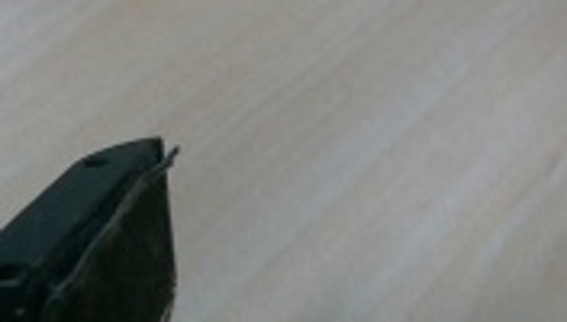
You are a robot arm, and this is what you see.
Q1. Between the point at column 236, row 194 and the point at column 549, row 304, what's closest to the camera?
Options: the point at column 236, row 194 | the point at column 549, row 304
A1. the point at column 549, row 304

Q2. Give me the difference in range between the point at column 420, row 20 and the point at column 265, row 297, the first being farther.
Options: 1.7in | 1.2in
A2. 1.2in

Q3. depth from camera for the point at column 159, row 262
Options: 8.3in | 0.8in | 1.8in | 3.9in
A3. 3.9in

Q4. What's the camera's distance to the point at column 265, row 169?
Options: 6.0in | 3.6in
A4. 6.0in

